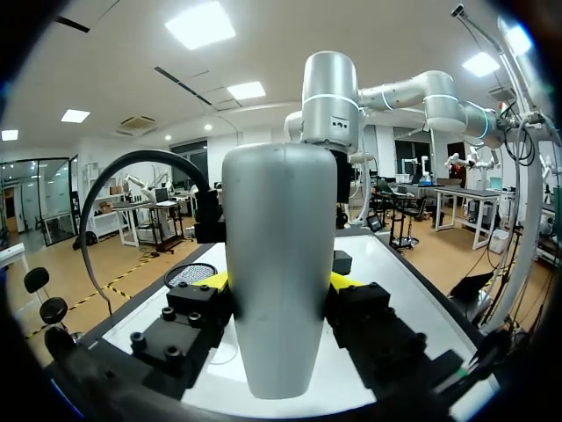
Depth-wise, of the spot at (217, 157) and the whiteboard @ (386, 265), the nearer is the whiteboard @ (386, 265).
The range from the camera to the spot at (130, 132) is 11 feet.
Relative to the probe @ (281, 273), the spot at (261, 127) is further back by 16 feet.
